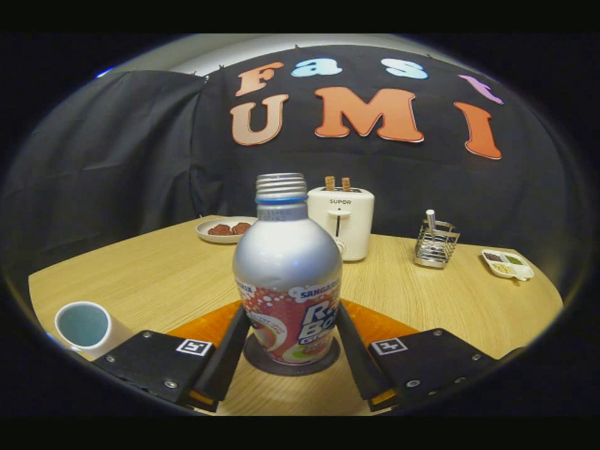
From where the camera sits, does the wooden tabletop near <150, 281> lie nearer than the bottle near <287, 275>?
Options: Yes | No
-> No
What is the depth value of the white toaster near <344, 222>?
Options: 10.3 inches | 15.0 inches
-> 15.0 inches
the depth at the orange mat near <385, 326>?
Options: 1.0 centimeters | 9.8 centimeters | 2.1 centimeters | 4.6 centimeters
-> 9.8 centimeters
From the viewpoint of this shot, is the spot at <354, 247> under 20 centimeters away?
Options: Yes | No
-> No
